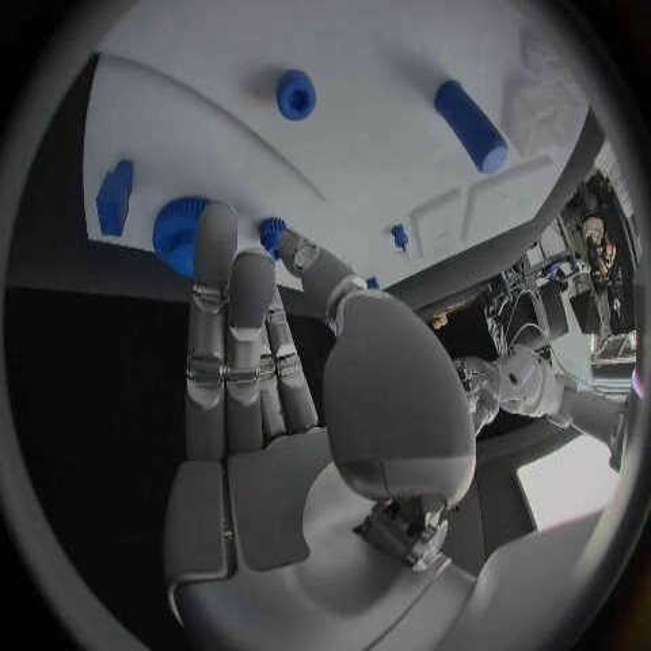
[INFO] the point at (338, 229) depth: 15.1 centimetres
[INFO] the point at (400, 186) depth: 11.4 centimetres
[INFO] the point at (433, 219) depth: 14.4 centimetres
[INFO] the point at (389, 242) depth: 18.5 centimetres
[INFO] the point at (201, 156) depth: 6.5 centimetres
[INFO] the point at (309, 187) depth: 10.6 centimetres
